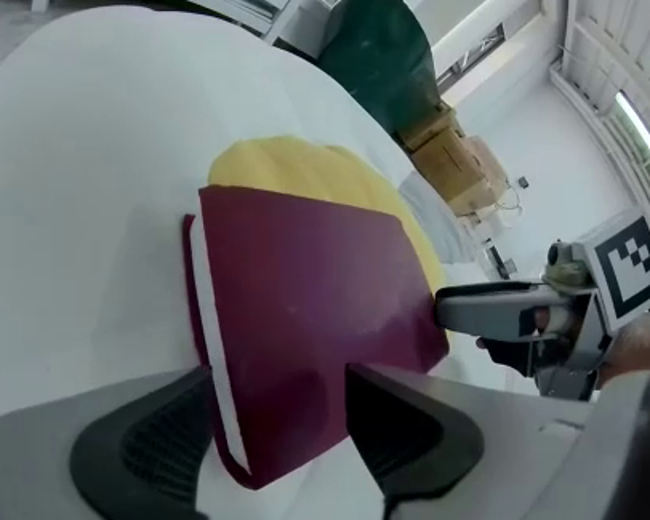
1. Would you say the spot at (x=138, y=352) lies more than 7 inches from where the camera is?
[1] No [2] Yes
1
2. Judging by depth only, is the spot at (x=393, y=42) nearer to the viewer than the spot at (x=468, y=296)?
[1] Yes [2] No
2
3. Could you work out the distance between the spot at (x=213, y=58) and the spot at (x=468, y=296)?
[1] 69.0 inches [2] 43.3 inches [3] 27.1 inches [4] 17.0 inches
4
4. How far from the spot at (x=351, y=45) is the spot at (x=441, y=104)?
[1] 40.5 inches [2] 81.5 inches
1
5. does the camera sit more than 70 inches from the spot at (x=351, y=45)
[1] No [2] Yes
1
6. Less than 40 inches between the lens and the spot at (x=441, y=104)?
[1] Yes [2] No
2
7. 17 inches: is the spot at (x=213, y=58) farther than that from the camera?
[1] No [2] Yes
1
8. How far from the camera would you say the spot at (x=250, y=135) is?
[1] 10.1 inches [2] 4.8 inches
1
